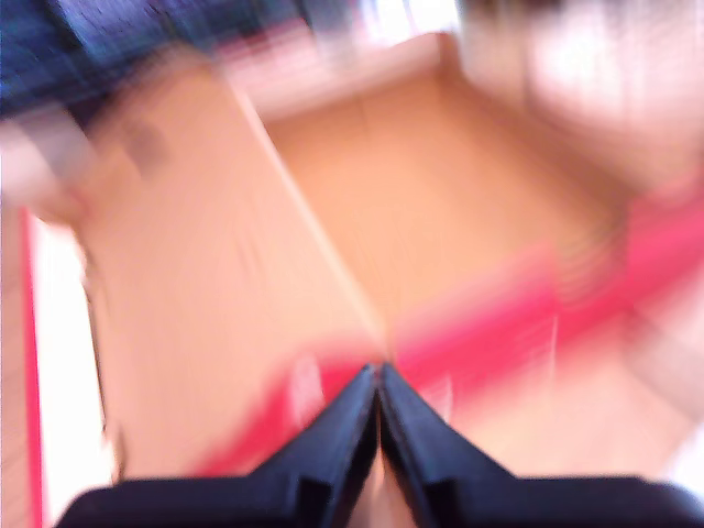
Question: Depth estimate for the point at (65,119), please. Use a full sentence.
Answer: The z-distance from the camera to the point at (65,119) is 0.568 meters.

Question: Depth estimate for the point at (189,315), please. Use a full sentence.
Answer: The z-distance from the camera to the point at (189,315) is 0.323 meters.

Question: Depth estimate for the point at (29,94), please. Use a full sentence.
Answer: The z-distance from the camera to the point at (29,94) is 0.453 meters.

Question: Depth estimate for the point at (261,221), please. Use a full sentence.
Answer: The z-distance from the camera to the point at (261,221) is 0.320 meters.

